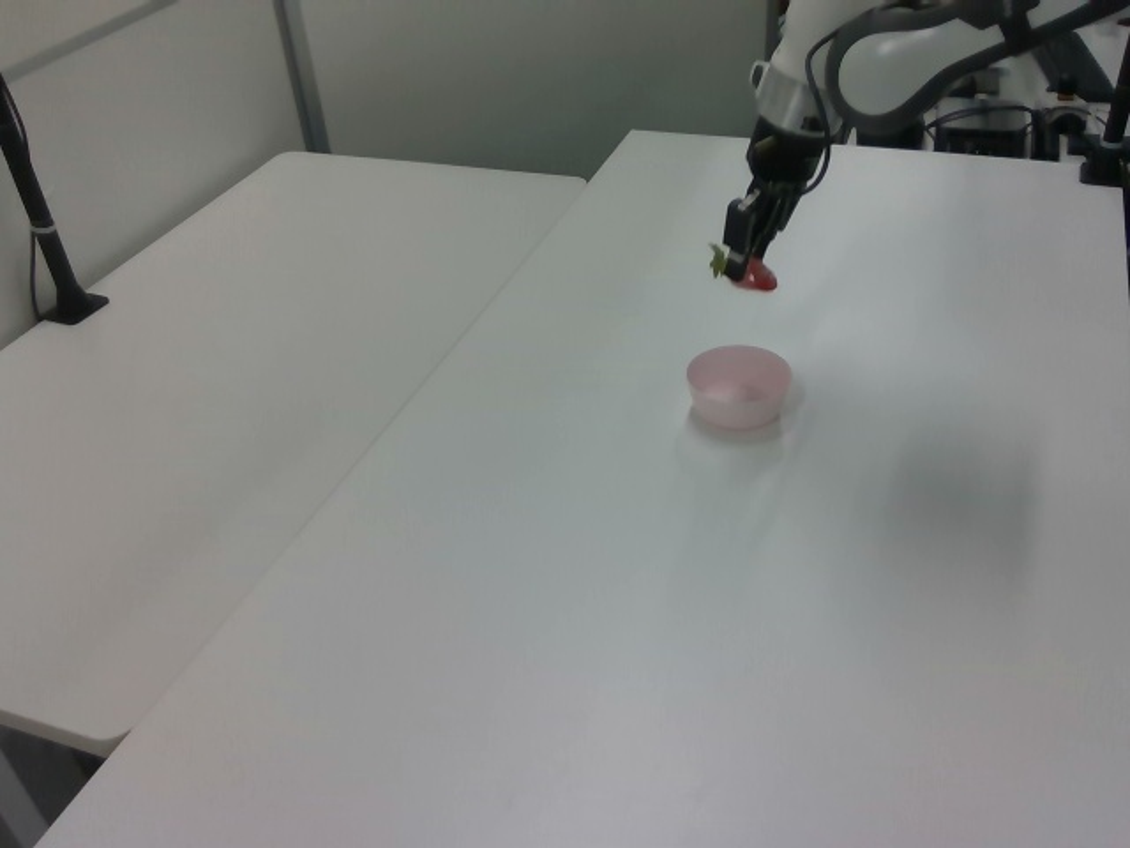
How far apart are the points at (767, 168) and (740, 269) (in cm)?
12.2
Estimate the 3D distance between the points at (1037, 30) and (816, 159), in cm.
27.2
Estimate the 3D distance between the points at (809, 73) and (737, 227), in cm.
16.7
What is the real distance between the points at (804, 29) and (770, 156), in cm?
12.8
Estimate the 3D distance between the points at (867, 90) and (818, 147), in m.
0.167
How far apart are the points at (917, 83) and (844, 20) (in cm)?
13.0
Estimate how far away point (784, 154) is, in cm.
108.0
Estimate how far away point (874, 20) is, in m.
0.909
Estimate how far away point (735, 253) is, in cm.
116.2
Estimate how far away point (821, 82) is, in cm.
102.8
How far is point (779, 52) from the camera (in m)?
1.047
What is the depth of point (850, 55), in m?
0.916
